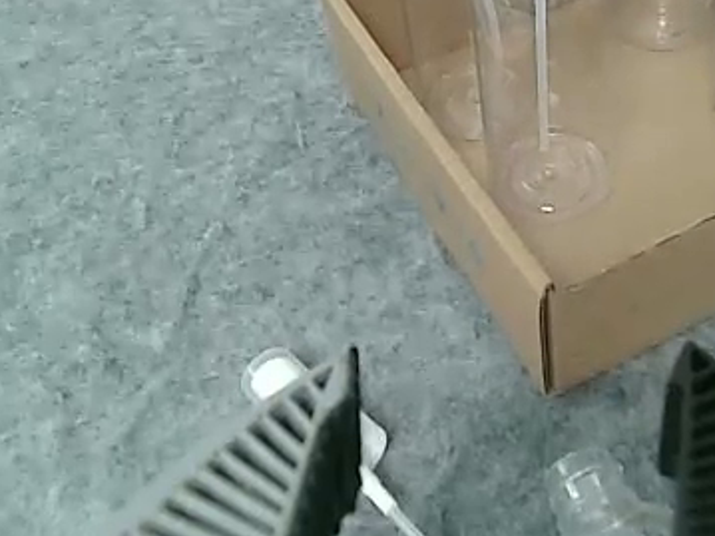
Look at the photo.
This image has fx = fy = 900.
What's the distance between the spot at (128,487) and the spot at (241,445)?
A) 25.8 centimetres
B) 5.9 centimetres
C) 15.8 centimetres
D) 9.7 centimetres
C) 15.8 centimetres
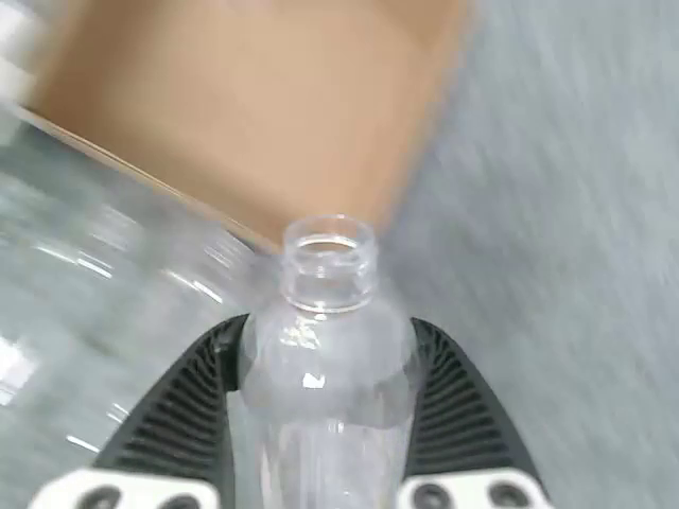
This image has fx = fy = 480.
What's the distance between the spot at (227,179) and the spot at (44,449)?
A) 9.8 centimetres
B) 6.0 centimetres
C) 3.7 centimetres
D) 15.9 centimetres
D) 15.9 centimetres
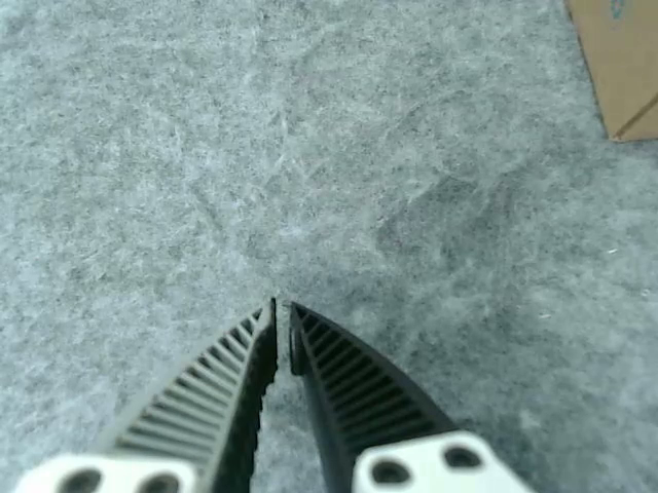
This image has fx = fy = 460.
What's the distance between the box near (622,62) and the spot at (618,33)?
1.0 centimetres
